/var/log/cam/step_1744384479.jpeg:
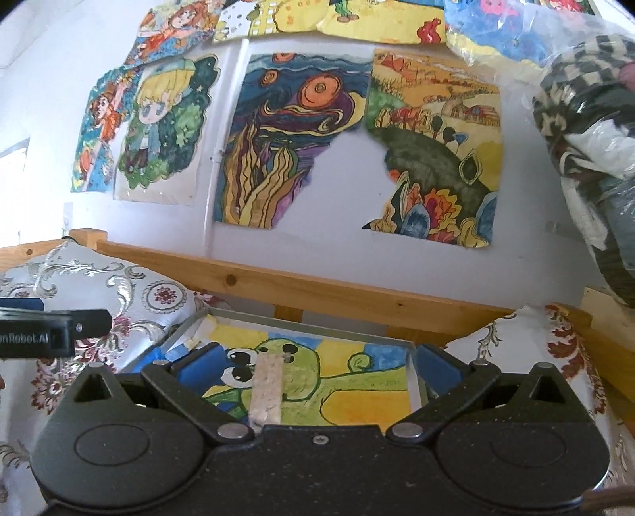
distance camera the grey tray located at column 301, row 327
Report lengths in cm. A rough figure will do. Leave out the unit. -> 47
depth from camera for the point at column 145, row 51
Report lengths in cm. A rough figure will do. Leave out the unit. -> 52
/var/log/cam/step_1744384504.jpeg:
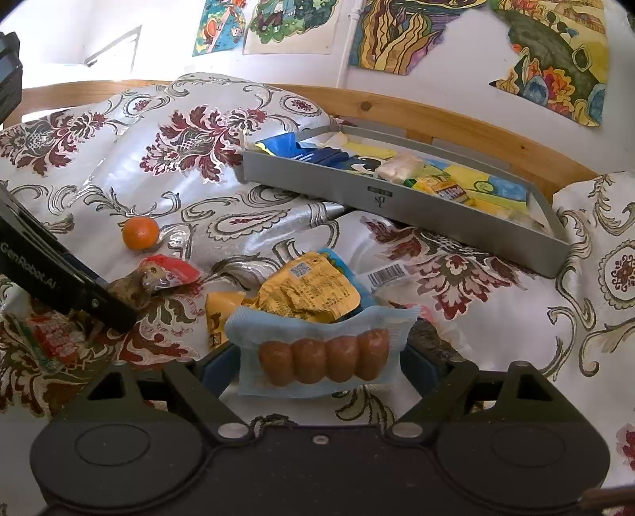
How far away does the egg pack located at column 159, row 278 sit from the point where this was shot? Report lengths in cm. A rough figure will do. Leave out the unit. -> 20
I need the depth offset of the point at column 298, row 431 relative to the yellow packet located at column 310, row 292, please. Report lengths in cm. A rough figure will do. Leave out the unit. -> -14
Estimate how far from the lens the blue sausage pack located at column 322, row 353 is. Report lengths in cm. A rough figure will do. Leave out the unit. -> 12
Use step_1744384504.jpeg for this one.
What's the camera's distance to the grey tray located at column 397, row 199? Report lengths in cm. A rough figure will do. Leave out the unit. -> 25
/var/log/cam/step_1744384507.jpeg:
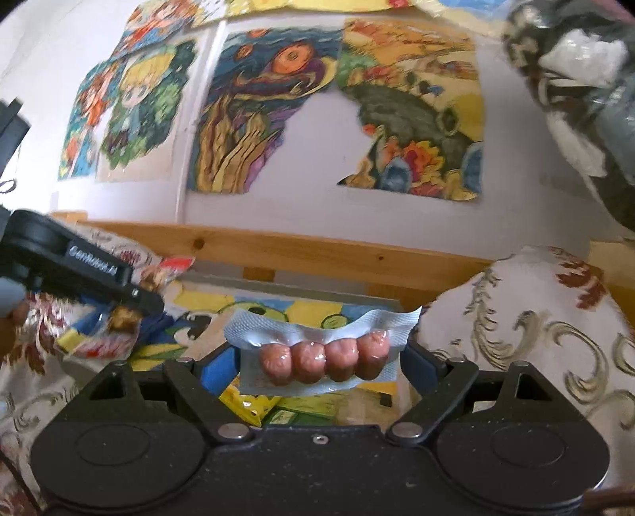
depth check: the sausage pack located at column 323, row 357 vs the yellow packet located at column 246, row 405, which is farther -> yellow packet
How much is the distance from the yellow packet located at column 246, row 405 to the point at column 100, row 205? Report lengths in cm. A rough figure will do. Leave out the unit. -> 65
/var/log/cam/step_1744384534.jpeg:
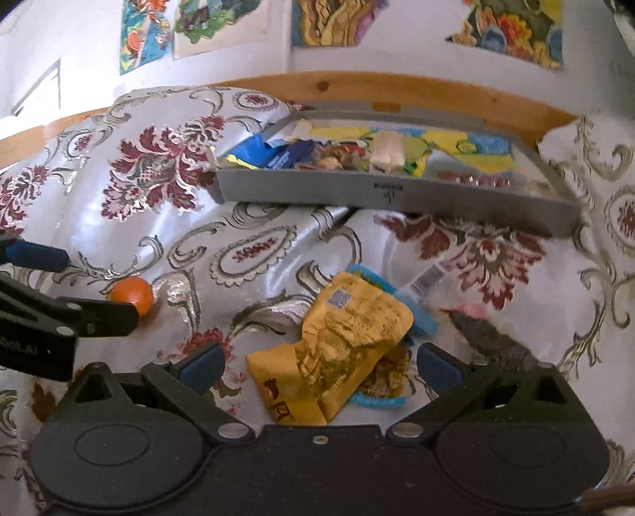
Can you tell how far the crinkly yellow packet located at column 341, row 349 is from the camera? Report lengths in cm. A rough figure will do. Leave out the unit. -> 17
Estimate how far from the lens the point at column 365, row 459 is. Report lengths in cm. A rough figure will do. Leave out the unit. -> 5
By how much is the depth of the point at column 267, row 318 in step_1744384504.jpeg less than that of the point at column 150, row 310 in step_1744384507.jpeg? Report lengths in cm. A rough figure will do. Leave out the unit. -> 5
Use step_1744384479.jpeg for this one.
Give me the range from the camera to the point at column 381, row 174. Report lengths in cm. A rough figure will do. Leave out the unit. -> 50
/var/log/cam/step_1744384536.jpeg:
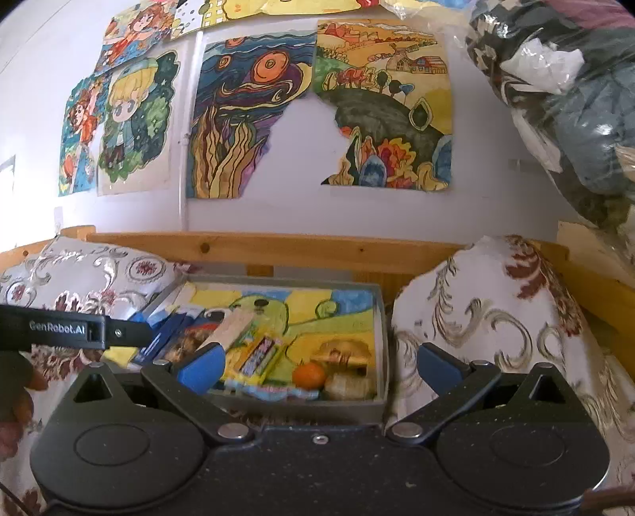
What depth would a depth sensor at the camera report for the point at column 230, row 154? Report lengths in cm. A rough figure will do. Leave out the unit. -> 54
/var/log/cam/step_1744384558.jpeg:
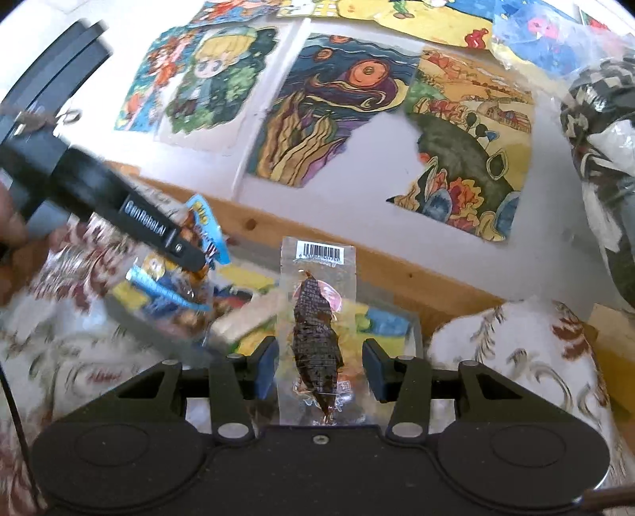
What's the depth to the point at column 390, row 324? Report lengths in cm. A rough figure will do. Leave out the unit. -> 43
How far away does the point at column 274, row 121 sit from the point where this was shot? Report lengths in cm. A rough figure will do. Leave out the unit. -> 55
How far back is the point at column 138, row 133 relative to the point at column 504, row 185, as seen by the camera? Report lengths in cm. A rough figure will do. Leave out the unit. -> 19
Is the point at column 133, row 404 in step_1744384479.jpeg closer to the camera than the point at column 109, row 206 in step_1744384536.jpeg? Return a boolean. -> true
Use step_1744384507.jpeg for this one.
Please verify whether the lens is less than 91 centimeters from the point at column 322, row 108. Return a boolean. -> true
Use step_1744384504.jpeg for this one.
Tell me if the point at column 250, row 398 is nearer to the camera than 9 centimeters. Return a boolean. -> false
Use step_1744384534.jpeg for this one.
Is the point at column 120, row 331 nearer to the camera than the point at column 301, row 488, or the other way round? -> point at column 301, row 488
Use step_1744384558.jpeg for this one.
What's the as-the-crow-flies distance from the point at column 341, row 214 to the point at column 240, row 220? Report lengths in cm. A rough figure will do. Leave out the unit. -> 19
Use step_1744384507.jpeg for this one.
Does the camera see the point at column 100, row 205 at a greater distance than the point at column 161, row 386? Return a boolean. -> true
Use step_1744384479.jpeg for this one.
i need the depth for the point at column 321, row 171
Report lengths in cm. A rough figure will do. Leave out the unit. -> 51
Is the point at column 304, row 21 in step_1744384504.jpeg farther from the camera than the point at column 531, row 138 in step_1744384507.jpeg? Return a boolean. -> true
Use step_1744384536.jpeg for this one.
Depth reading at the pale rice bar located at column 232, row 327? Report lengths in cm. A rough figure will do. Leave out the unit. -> 37
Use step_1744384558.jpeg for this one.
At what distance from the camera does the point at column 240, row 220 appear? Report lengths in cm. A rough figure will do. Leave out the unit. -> 52
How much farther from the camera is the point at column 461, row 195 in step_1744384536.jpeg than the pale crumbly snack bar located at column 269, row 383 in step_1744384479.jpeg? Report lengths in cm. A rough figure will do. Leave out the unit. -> 16
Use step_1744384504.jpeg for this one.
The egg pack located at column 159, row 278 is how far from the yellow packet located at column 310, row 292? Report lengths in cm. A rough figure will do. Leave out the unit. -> 12
